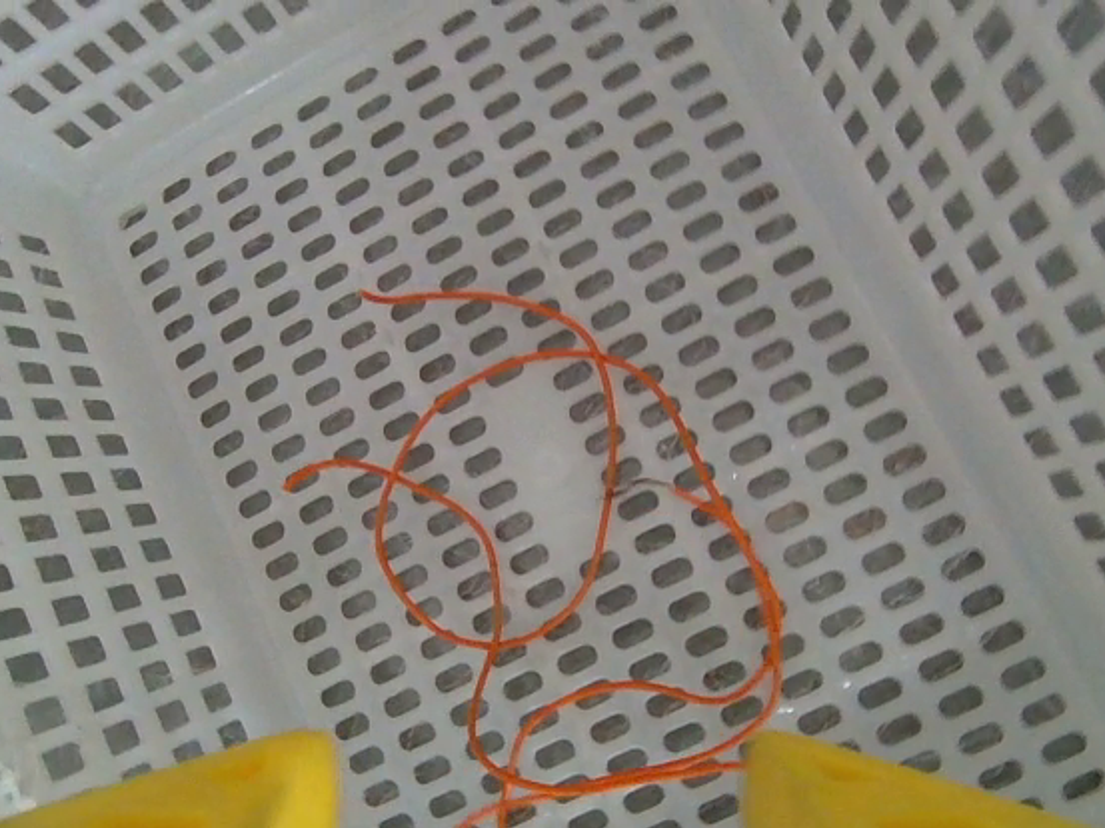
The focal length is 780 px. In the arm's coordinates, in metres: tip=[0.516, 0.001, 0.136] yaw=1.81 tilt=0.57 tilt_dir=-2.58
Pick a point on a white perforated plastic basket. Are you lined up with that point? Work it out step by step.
White perforated plastic basket: pixel (872, 221)
Where the gripper would land: (624, 647)
Gap right in the image ≈ 0.061 m
Gap up in the image ≈ 0.103 m
Image right, in the arm's axes = (cos(yaw), sin(yaw)) = (cos(1.81), sin(1.81)) = (-0.237, 0.972)
Image up, in the arm's axes = (-sin(yaw), cos(yaw)) = (-0.972, -0.237)
Move = gap right · image right + gap up · image up = 0.061 · (-0.237, 0.972) + 0.103 · (-0.972, -0.237) = (-0.115, 0.035) m
Target = tip + move = (0.516, 0.001) + (-0.115, 0.035) = (0.401, 0.036) m
Distance to move = √((-0.115)² + 0.035²) = 0.120 m
Lined up (within 0.02 m)? 0.120 ≥ 0.02, so no
